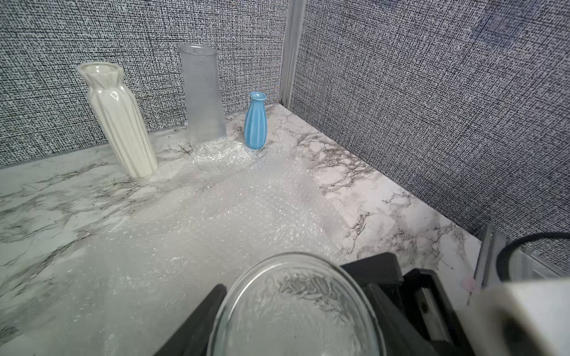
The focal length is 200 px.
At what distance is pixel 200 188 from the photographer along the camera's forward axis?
394 mm

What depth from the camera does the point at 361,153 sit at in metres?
0.639

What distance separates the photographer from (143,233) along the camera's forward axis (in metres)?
0.315

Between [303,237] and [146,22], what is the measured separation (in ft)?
1.758

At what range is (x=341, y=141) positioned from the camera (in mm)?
675

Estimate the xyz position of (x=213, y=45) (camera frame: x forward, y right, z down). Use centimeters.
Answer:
(54.1, -21.3, -34.6)

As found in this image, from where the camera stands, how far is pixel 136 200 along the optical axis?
353mm

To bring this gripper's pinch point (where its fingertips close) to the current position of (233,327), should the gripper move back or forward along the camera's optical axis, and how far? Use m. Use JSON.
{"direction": "back", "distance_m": 0.019}

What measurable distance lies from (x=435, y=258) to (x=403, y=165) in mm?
259

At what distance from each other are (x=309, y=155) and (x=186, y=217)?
0.324 m

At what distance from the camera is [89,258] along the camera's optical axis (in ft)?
0.915

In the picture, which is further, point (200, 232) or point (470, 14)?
point (470, 14)

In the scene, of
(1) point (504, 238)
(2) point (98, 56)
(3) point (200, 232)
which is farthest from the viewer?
(1) point (504, 238)

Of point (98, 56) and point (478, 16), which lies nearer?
point (478, 16)

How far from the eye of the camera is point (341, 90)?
1.990 ft

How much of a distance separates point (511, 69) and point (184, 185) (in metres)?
0.647

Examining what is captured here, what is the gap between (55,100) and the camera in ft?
1.284

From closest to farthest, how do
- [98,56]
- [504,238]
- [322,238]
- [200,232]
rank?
[200,232]
[322,238]
[98,56]
[504,238]

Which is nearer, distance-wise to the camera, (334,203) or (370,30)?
(334,203)

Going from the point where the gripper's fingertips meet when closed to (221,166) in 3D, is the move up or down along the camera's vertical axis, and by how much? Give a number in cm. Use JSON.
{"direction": "up", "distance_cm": 8.2}

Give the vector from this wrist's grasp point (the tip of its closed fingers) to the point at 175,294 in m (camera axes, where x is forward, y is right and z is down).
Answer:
(0.172, -0.157, 0.092)

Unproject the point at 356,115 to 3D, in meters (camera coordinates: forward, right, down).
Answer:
(0.605, 0.198, -0.187)

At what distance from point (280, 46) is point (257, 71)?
122 millimetres

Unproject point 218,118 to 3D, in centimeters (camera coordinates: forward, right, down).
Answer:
(45.6, -16.6, -13.4)

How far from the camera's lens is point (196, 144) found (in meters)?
0.480

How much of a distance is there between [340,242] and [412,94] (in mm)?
385

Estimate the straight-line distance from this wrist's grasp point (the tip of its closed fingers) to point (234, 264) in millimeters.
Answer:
239
